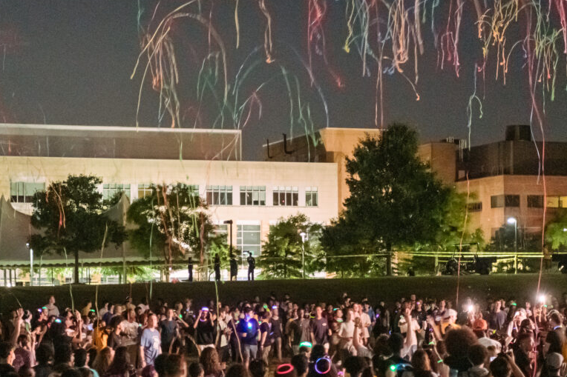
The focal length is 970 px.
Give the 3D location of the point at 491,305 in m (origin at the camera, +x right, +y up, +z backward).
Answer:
(5.07, -2.85, -23.37)

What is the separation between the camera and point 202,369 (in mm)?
8915

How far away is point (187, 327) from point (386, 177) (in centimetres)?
3801

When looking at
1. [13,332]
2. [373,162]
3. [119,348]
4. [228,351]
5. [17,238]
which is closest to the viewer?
[119,348]

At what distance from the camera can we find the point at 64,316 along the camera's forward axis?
19351 millimetres

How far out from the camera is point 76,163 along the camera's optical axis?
80.2 metres

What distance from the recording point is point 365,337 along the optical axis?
16.7 meters

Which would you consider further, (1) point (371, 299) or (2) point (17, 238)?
(2) point (17, 238)

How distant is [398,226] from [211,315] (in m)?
37.4

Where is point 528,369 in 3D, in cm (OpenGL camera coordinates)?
(289, -215, -1131)

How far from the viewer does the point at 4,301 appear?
107 feet

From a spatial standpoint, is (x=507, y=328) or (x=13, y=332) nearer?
(x=13, y=332)

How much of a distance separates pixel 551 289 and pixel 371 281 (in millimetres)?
6683

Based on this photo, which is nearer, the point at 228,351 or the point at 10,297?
the point at 228,351

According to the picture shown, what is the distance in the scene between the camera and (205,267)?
4654 centimetres

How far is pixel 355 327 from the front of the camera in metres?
15.8

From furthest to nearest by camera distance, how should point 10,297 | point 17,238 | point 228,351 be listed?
point 17,238 → point 10,297 → point 228,351

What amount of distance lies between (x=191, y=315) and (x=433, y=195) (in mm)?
36259

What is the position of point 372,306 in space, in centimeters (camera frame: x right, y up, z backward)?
(314, -418, -3404)

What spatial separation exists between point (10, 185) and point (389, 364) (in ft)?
237

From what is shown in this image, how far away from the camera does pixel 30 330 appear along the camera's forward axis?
58.0 feet

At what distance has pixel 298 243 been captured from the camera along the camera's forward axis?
71.2 meters

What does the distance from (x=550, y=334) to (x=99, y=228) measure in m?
47.5
